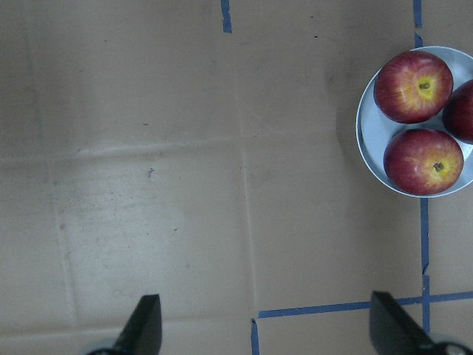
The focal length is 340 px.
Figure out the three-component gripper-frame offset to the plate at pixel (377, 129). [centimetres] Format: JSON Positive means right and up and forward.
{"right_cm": 16.3, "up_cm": 9.3, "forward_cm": 28.0}
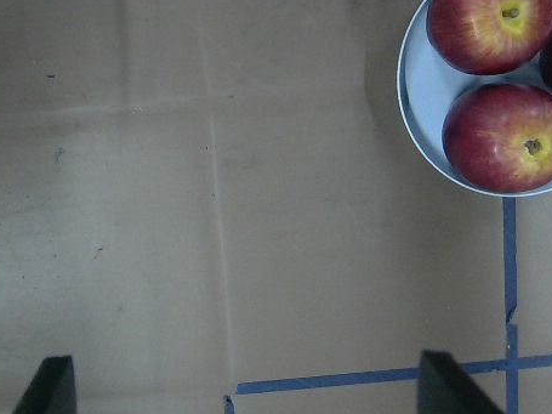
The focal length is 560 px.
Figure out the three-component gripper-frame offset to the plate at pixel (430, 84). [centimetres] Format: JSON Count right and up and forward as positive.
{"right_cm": 16.2, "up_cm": 9.4, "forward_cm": 27.8}
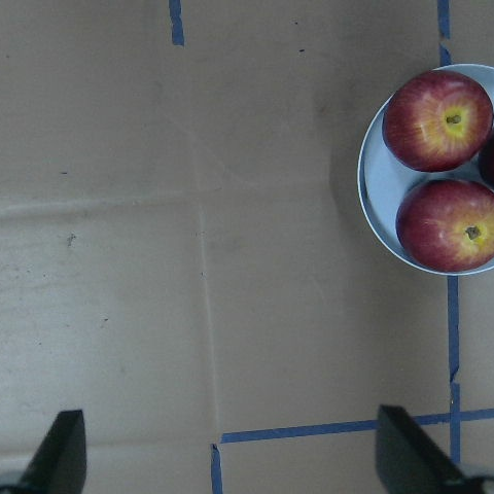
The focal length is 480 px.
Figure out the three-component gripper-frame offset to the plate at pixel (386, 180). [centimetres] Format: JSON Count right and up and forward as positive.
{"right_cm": 16.2, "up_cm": 9.3, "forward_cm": 27.9}
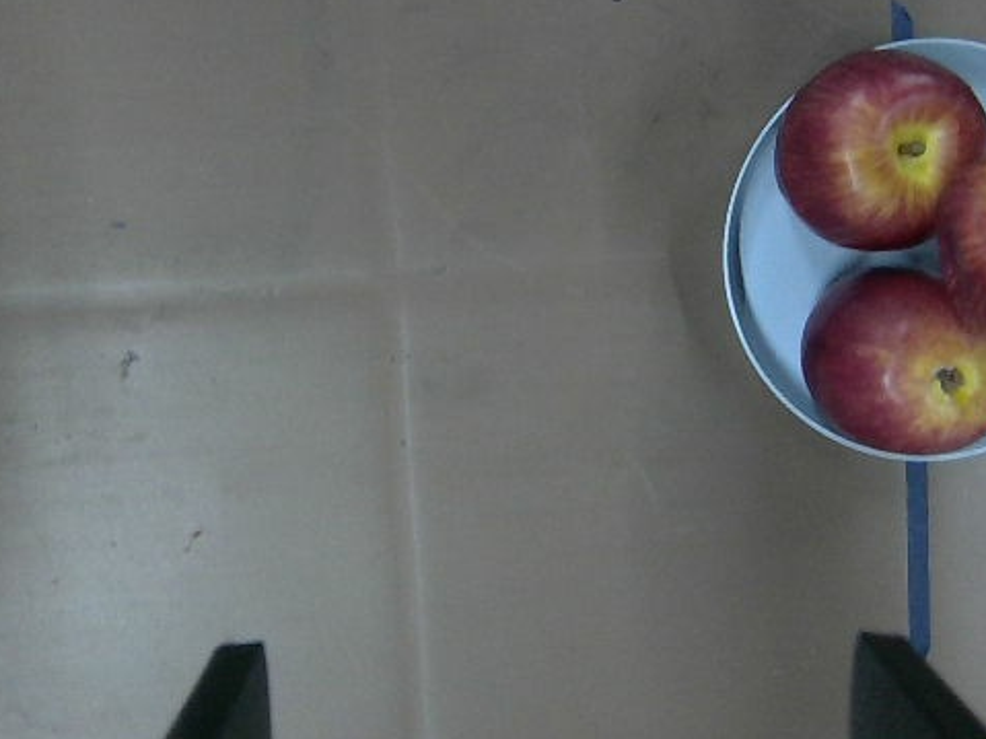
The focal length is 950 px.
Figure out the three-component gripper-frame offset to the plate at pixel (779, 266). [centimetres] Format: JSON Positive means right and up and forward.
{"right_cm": 11.8, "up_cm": 5.6, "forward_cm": 26.9}
